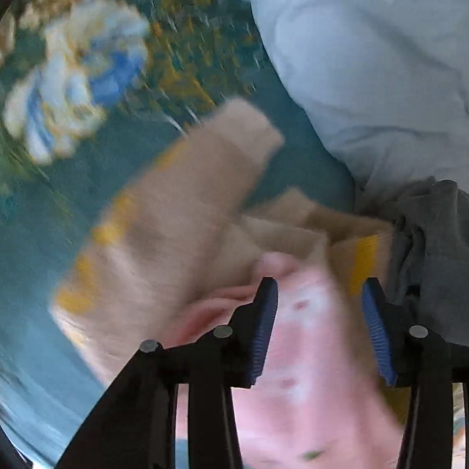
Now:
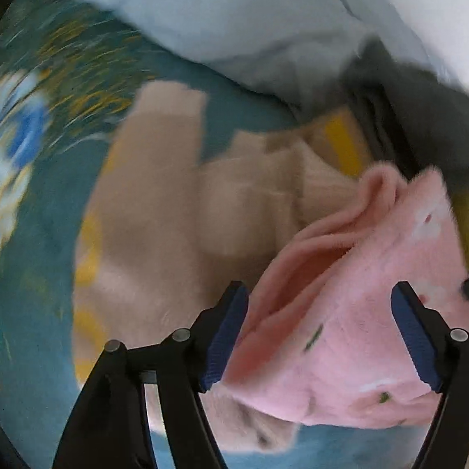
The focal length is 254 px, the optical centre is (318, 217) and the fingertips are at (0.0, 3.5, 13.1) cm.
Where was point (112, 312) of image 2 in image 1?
[108, 281]
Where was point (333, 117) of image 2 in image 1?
[373, 234]
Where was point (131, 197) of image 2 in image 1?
[167, 206]
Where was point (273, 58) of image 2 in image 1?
[362, 136]
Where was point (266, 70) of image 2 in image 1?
[349, 147]
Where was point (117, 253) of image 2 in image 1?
[133, 244]
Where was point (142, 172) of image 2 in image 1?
[187, 189]
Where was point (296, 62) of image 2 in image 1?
[380, 153]
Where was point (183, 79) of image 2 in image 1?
[273, 110]
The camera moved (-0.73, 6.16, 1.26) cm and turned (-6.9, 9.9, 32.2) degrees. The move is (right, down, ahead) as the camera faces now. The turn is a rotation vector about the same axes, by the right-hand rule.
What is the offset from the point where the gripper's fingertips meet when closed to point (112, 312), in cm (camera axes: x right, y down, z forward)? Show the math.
Match in image 1: (108, 281)
Lens distortion: too large to triangulate
Depth ~ 11.7 cm
Right of the camera ~ -13.5 cm
Down from the camera ~ 6.3 cm
From the fingertips = (right, down, depth) - fingertips = (-13.5, 6.3, 11.7) - (0.0, 3.5, 13.1) = (-13.5, 2.8, -1.4) cm
Between the fingers? no
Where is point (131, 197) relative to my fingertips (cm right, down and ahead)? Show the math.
Match in image 1: (167, 206)
Lens distortion: too large to triangulate
Depth ~ 14.9 cm
Right of the camera ~ -13.7 cm
Down from the camera ~ -1.5 cm
From the fingertips = (right, down, depth) - fingertips = (-13.7, -1.5, 14.9) - (0.0, 3.5, 13.1) = (-13.7, -5.0, 1.8) cm
Between the fingers? no
